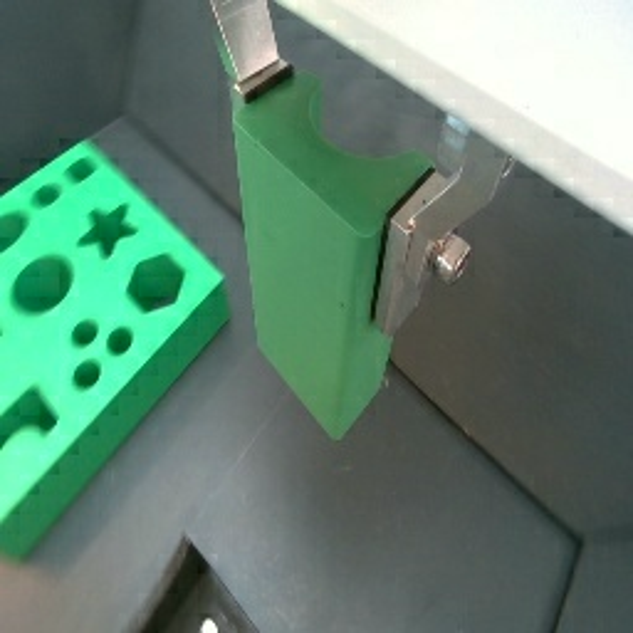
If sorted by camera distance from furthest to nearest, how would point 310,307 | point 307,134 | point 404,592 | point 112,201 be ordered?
point 112,201, point 404,592, point 310,307, point 307,134

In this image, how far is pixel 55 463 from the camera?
281 millimetres

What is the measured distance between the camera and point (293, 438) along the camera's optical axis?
1.134 ft

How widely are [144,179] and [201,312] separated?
21.0cm

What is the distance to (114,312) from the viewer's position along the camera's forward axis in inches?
13.22

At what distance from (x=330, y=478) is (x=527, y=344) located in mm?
185

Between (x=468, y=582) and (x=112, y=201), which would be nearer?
(x=468, y=582)

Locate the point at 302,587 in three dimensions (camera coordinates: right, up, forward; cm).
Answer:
(-0.5, -15.7, 29.6)

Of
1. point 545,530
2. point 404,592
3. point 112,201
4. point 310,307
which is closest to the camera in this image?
point 310,307

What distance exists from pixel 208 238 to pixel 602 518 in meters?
0.417

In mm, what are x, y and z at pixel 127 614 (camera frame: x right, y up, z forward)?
(-135, -166, 283)

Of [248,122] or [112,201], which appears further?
[112,201]

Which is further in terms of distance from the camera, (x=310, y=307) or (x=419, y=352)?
(x=419, y=352)

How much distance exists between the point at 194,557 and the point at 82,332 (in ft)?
0.598

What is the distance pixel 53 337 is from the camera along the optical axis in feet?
1.060

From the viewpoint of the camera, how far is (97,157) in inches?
16.56

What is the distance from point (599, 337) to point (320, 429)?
22.9 centimetres

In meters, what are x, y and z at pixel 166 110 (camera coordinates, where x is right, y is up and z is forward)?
(-0.182, 0.199, 0.492)

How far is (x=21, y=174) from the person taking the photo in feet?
1.533

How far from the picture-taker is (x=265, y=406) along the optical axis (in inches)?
14.07

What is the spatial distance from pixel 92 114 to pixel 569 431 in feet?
1.954

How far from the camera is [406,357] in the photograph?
36.6cm

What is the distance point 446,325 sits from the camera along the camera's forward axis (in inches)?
13.64
